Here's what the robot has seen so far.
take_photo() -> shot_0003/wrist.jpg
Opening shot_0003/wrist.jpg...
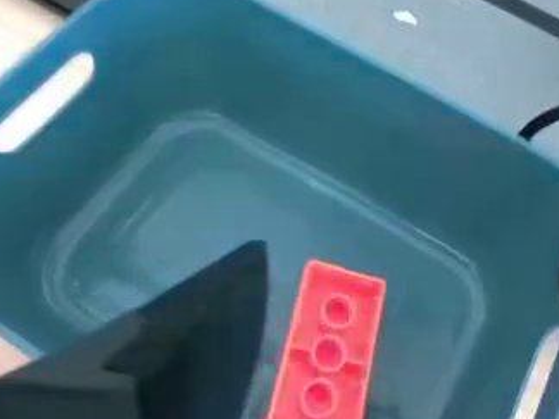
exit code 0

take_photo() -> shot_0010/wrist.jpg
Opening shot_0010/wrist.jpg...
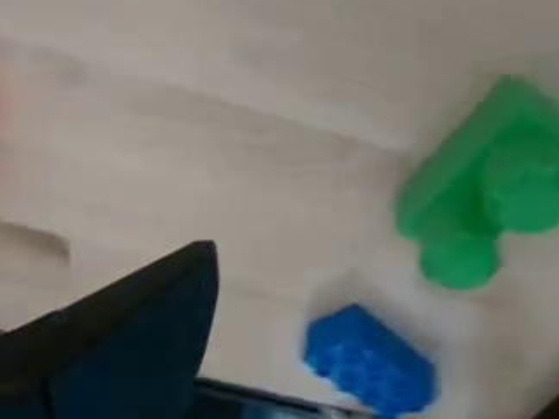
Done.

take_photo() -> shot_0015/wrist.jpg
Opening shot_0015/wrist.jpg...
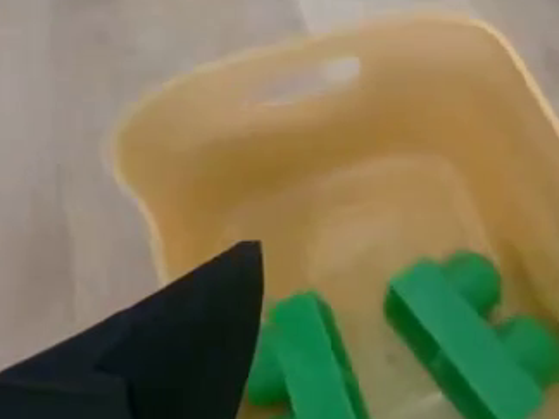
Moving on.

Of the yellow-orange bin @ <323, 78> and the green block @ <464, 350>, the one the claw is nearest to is the green block.
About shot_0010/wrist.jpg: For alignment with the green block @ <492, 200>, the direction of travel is right.
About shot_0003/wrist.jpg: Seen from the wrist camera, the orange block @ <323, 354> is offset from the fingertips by 24 millimeters left.
